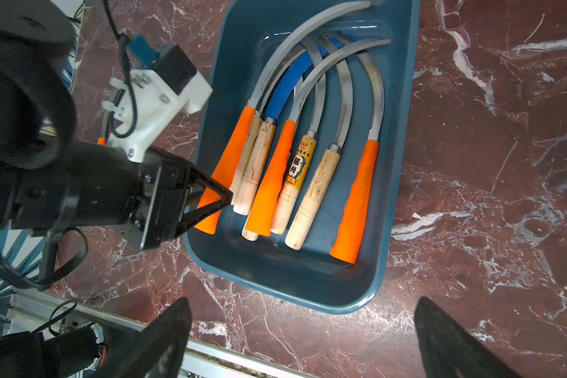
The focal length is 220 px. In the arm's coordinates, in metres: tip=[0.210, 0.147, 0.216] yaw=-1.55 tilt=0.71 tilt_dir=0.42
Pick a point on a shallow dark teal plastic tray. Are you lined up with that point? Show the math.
Shallow dark teal plastic tray: at (303, 276)
Going straight down, the gripper lands at: (351, 256)
Error right in the image ~ -0.060 m
Error up in the image ~ -0.025 m
Image right, in the arm's axes = (cos(yaw), sin(yaw)) = (cos(-1.55), sin(-1.55)) = (0.021, -1.000)
Image up, in the arm's axes = (-sin(yaw), cos(yaw)) = (1.000, 0.021)
Move = error right * image right + error up * image up = -0.060 * (0.021, -1.000) + (-0.025) * (1.000, 0.021) = (-0.026, 0.059) m
New position = tip + move = (0.210, 0.147) + (-0.026, 0.059) = (0.184, 0.206) m
Distance to move = sqrt((-0.026)**2 + 0.059**2) = 0.064 m
Lined up (within 0.02 m)? 0.064 >= 0.02, so no
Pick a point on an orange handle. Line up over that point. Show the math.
Orange handle: at (345, 249)
Going straight down, the gripper lands at: (351, 256)
Error right in the image ~ -0.008 m
Error up in the image ~ 0.007 m
Image right, in the arm's axes = (cos(yaw), sin(yaw)) = (cos(-1.55), sin(-1.55)) = (0.021, -1.000)
Image up, in the arm's axes = (-sin(yaw), cos(yaw)) = (1.000, 0.021)
Move = error right * image right + error up * image up = -0.008 * (0.021, -1.000) + 0.007 * (1.000, 0.021) = (0.007, 0.008) m
New position = tip + move = (0.210, 0.147) + (0.007, 0.008) = (0.217, 0.155) m
Distance to move = sqrt(0.007**2 + 0.008**2) = 0.011 m
Lined up before moving (within 0.02 m)? 0.011 < 0.02, so yes
